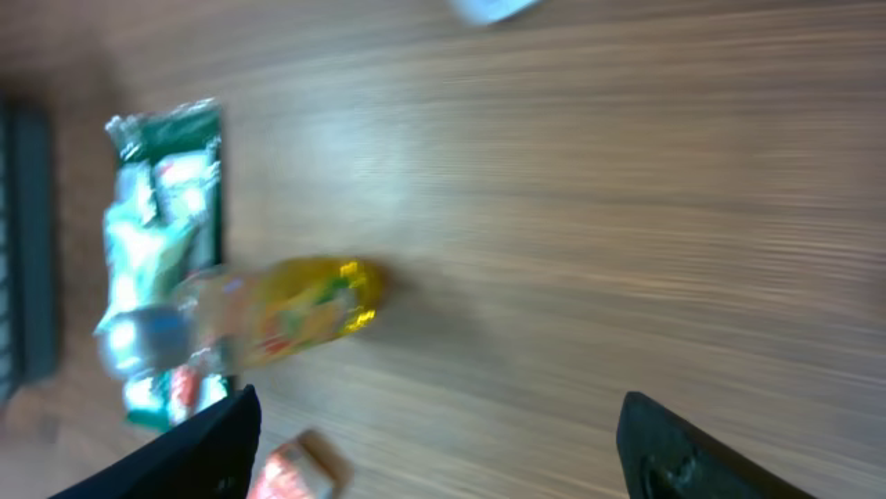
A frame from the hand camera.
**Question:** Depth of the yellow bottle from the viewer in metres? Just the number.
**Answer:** 0.244

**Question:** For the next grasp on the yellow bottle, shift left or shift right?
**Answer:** left

